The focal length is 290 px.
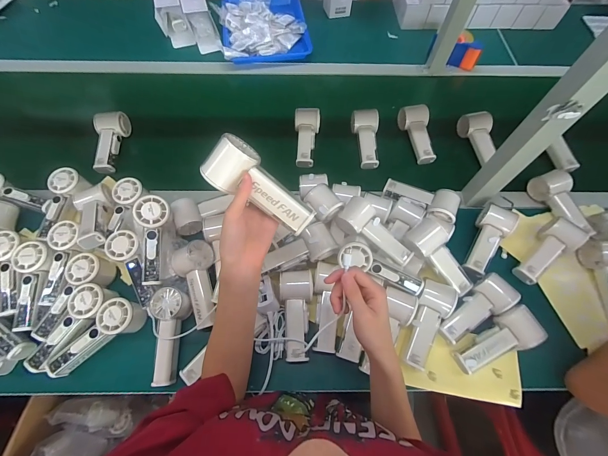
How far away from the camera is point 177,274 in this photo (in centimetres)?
53.2

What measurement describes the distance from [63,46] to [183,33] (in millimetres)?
484

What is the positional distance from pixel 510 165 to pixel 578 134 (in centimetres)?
89.1

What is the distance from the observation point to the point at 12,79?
122.9cm

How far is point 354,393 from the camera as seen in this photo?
1.579 ft

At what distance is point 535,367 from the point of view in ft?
1.78

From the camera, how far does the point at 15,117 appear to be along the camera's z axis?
4.320 feet

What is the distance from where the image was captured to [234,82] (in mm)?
1010

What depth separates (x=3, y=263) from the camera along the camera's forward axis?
519 millimetres

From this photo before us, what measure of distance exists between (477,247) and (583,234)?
19.5cm

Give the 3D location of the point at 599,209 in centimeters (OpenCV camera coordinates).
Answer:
(64.5, -4.0, 63.1)

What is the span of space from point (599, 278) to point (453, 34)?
640 mm

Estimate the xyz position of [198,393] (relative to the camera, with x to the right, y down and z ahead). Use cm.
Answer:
(-13.6, 21.3, 37.3)

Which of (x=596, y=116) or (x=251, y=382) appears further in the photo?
(x=596, y=116)

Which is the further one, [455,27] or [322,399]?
[455,27]

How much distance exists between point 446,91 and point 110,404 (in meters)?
1.34

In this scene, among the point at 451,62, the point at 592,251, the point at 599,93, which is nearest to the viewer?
the point at 599,93

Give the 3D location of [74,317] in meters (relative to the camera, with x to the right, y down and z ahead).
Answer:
(-0.384, 0.149, 0.484)

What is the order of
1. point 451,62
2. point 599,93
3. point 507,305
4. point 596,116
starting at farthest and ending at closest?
point 596,116 > point 451,62 > point 507,305 > point 599,93

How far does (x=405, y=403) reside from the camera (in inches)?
15.31

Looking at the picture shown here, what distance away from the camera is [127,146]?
0.72 meters

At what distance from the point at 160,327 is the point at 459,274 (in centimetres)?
53.5

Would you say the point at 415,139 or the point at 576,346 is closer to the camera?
the point at 576,346
